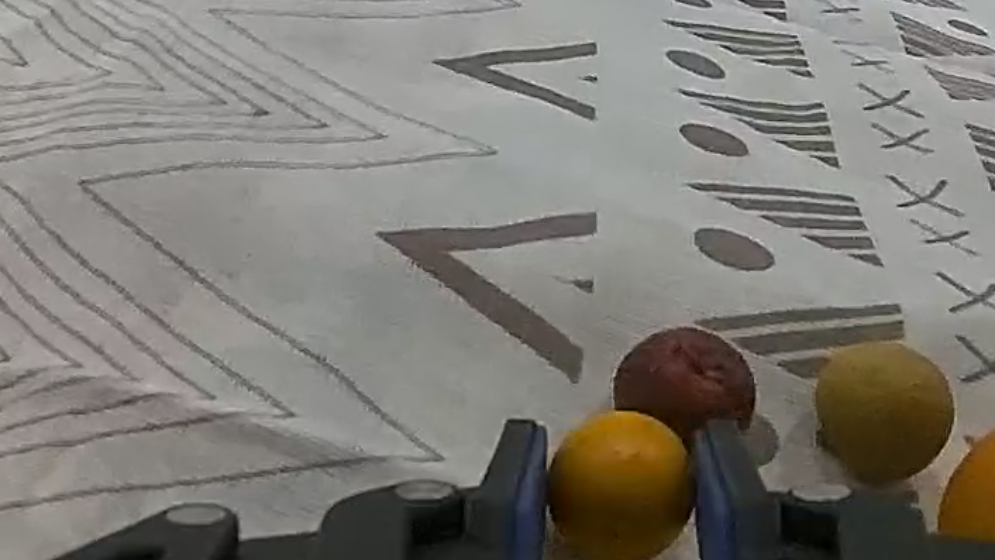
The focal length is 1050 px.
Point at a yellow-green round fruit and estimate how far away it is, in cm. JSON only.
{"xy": [885, 409], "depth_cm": 19.0}
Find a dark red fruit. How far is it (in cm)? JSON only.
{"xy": [684, 378], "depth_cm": 18.1}
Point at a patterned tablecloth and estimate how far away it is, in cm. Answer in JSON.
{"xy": [145, 160], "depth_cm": 20.5}
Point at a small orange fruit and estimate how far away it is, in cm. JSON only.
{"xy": [620, 487], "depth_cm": 13.4}
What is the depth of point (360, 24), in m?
0.28
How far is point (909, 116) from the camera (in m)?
0.32
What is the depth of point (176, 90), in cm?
22.6
